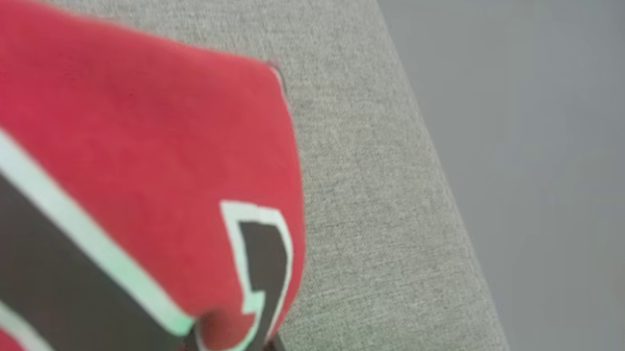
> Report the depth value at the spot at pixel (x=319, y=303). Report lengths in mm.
157
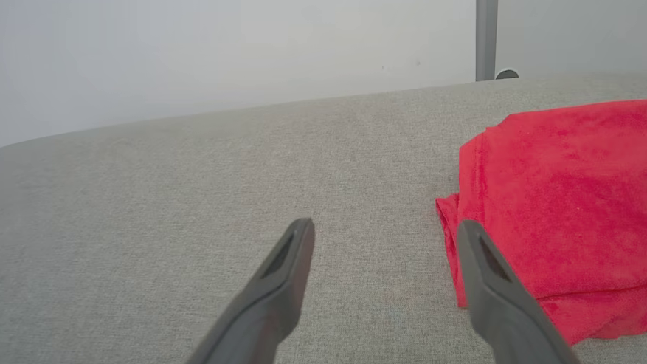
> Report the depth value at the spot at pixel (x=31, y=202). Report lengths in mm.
461
